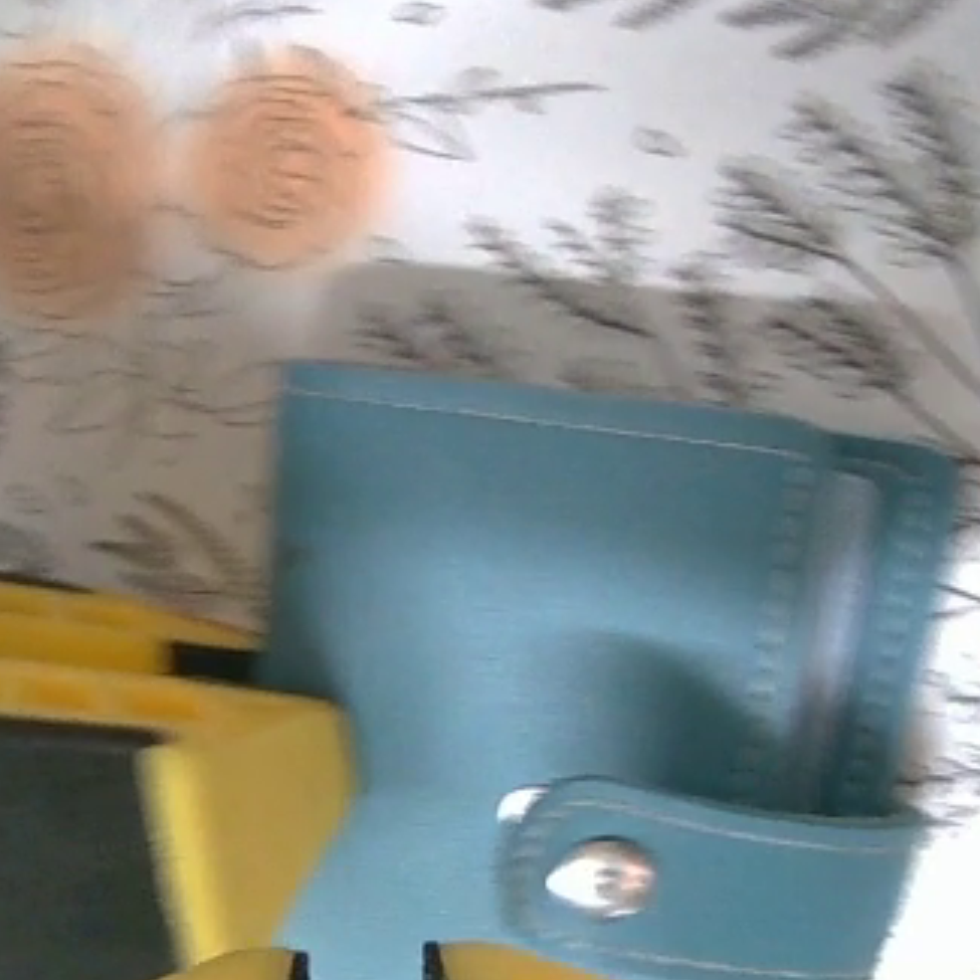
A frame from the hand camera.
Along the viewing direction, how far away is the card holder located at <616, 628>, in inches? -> 5.3 inches
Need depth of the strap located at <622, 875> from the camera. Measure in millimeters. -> 135 millimeters
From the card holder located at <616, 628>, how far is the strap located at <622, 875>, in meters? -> 0.028 meters
